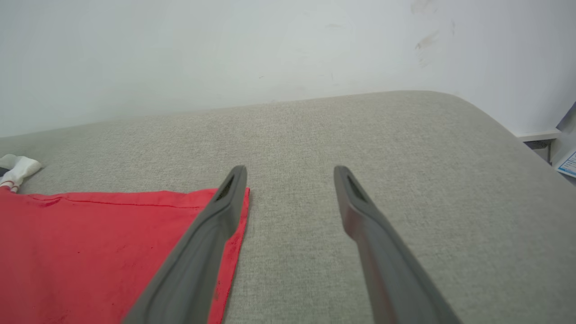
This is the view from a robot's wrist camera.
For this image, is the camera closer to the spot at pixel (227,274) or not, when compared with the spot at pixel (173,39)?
Yes
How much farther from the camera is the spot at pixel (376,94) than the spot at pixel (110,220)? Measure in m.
That's about 0.169 m.
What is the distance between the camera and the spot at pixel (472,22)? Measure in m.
0.437 m or so.
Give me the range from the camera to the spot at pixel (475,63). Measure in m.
I'd estimate 0.492 m.
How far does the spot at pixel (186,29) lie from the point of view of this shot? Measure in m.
I'd estimate 0.436 m.
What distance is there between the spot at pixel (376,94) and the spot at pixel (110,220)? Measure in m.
Roughly 0.395 m.
